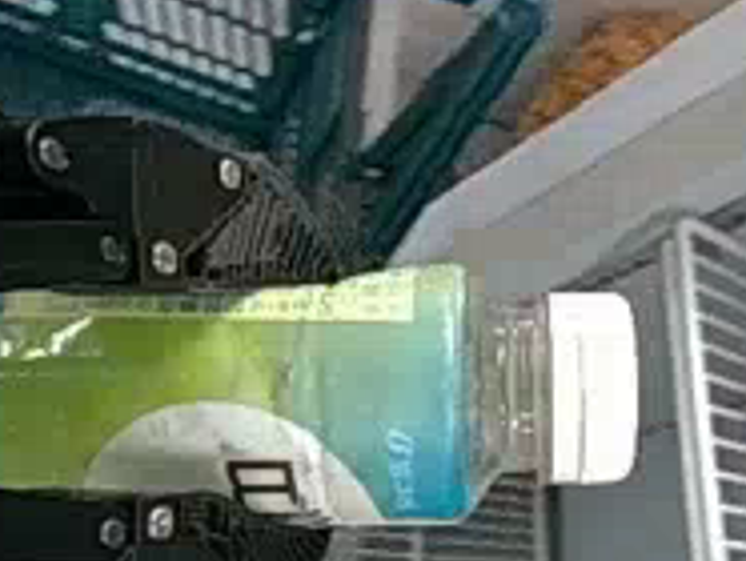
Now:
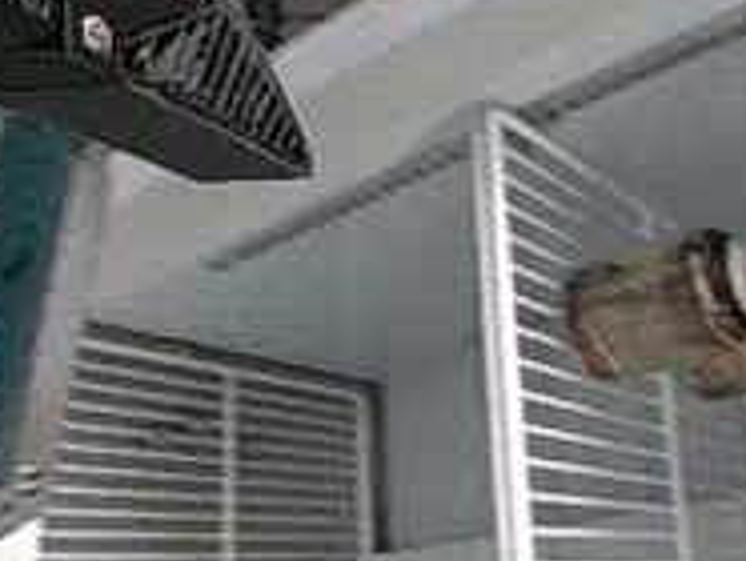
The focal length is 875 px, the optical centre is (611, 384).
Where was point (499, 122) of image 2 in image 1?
[689, 230]
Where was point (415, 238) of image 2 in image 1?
hidden
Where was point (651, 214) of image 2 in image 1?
out of view
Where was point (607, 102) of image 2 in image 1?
out of view
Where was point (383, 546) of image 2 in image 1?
out of view
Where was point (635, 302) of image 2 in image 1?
out of view
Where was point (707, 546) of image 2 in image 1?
out of view
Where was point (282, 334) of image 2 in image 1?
hidden
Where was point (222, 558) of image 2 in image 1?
out of view
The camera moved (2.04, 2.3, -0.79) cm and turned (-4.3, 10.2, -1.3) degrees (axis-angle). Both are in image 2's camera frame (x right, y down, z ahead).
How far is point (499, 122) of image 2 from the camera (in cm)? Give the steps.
Match in image 1: (689, 230)
Lens distortion: small
With the camera's turn undone = (689, 230) rotated by (4.3, -10.2, 1.3) degrees = (537, 161)
Parallax in y = 161 - 122 = 39 px
Pixels from centre = 161 - 384 = -223 px
Depth = (focal length × move down - pixels from centre × move ahead) / parallax = (875 × 2.3 - (-223) × (-0.79)) / 39 = (2012.5 - 176.17) / 39 = 1836.33 / 39 = 47.1 cm
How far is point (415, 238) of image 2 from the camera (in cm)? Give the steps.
Match in image 1: hidden, so can't triangulate
Estimated depth ≈ 61.8 cm
